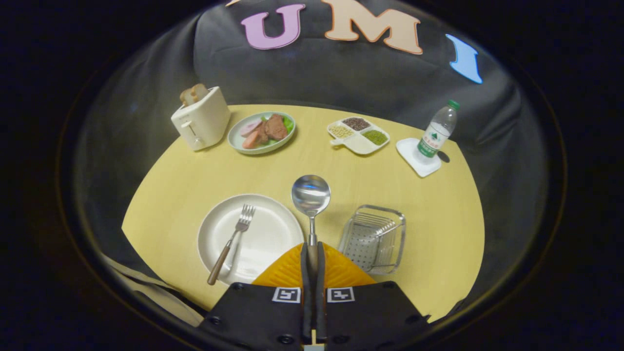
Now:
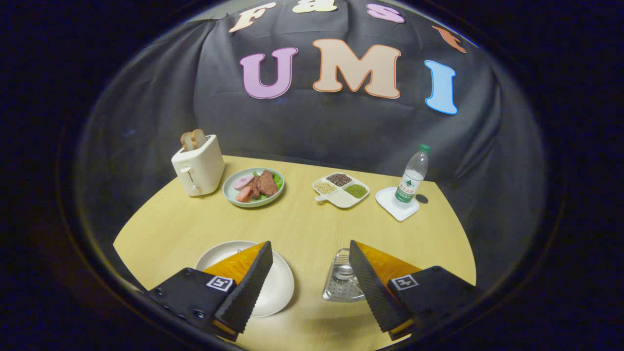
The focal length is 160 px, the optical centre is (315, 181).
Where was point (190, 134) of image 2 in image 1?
[190, 90]
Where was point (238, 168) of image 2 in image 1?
[244, 115]
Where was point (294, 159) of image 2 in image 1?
[307, 104]
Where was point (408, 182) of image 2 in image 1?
[434, 135]
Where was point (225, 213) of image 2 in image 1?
[231, 163]
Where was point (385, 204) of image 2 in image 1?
[407, 156]
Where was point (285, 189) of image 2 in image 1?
[297, 132]
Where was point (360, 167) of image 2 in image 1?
[379, 114]
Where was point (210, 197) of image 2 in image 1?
[215, 148]
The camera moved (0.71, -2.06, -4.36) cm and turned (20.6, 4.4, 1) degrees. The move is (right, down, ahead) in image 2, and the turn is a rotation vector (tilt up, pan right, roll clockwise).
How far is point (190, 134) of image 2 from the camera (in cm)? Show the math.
Same point in image 1: (190, 90)
Lens distortion: too large to triangulate
Depth ~ 40.7 cm
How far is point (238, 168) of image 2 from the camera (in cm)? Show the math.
Same point in image 1: (244, 115)
Lens distortion: too large to triangulate
Depth ~ 66.7 cm
